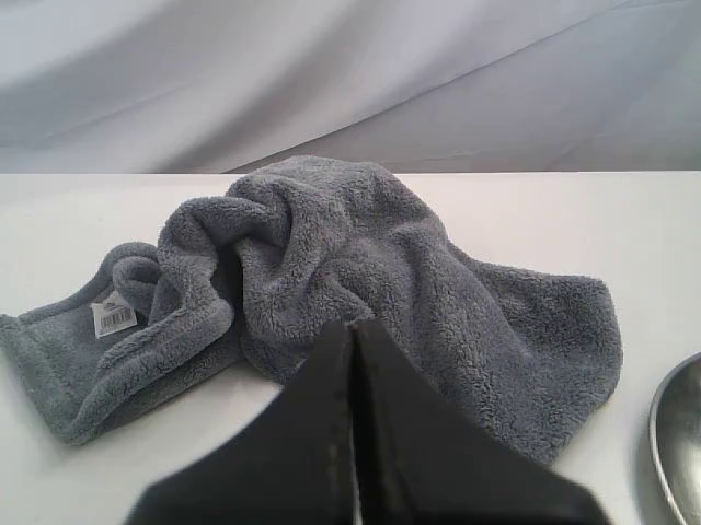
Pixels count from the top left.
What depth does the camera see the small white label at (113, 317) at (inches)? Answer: About 16.7in.
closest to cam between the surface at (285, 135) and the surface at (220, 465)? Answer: The surface at (220, 465).
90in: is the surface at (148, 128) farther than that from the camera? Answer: No.
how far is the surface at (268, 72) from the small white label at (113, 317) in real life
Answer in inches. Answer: About 28.8in.
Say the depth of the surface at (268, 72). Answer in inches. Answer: About 41.3in.
